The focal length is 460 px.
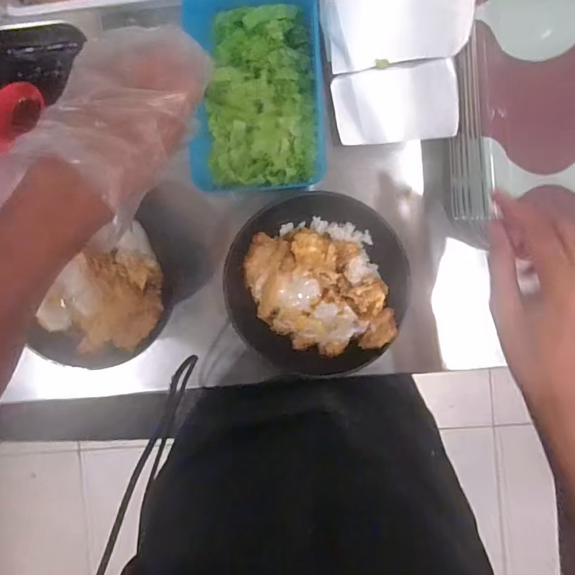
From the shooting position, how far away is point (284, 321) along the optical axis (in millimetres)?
474

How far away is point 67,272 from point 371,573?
45.9 centimetres

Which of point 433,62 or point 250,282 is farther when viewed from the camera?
point 250,282

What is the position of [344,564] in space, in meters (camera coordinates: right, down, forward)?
(0.062, 0.292, 0.530)

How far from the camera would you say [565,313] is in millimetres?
308

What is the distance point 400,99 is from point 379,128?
0.034 meters

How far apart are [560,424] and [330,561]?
31.5cm

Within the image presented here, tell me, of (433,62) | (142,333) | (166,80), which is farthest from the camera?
(142,333)

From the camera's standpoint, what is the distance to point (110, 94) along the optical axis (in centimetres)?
26.5

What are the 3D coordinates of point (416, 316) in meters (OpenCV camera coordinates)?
(0.155, 0.032, 0.557)

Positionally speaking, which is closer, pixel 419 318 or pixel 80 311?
pixel 80 311

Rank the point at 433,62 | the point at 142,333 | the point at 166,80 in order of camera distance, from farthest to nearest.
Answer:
1. the point at 142,333
2. the point at 433,62
3. the point at 166,80

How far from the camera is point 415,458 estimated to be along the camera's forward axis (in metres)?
0.584

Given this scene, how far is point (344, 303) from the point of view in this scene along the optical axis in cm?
45.7

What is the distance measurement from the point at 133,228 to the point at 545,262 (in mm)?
385

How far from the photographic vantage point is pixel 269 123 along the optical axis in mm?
447

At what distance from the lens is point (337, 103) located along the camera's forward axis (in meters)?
0.451

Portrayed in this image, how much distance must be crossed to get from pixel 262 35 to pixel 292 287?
272 millimetres

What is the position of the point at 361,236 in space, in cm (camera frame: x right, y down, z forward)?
(7.8, -5.5, 47.7)

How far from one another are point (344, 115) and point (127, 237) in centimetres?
26.3

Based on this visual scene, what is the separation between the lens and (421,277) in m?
0.541

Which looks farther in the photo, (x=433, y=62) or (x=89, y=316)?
(x=89, y=316)

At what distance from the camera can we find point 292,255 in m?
0.464
